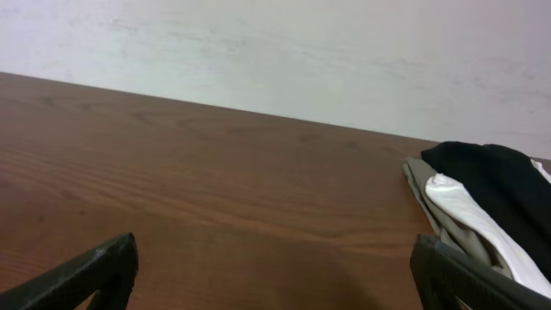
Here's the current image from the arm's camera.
Of the right or left border of the picture, which does the white garment located at (446, 192) sit nearer to? right
Mirror this picture across its horizontal midline: is the black cloth located at (508, 186) now right or left of centre? right
